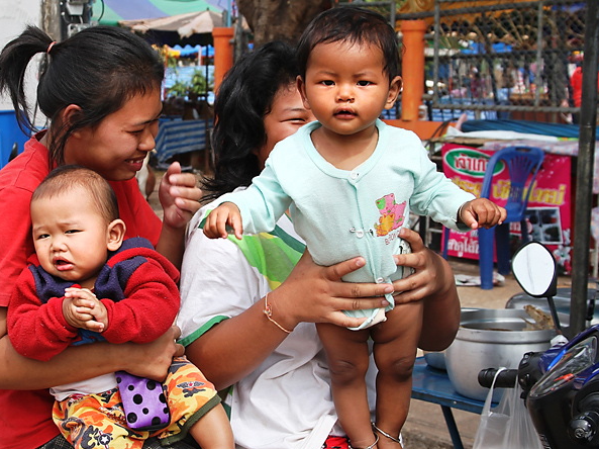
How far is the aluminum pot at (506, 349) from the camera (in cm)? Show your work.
Edges: (447, 348), (548, 348)
Actual size: about 30.6 cm
Apparent size = 548 - 447 = 101 px
Focal length: about 750 px
Depth = focal length * actual size / apparent size = 750 * 30.6 / 101 = 227.2 cm
